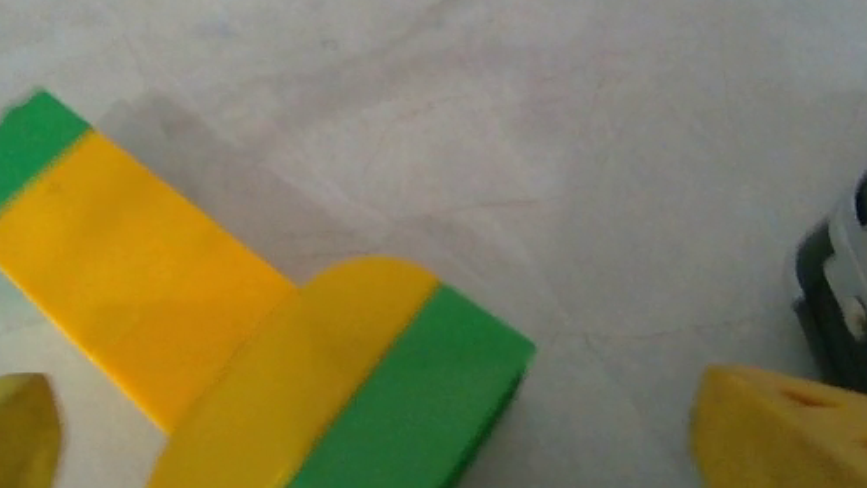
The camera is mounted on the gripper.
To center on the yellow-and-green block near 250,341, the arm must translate left.
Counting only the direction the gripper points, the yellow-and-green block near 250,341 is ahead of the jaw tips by 0.021 m.
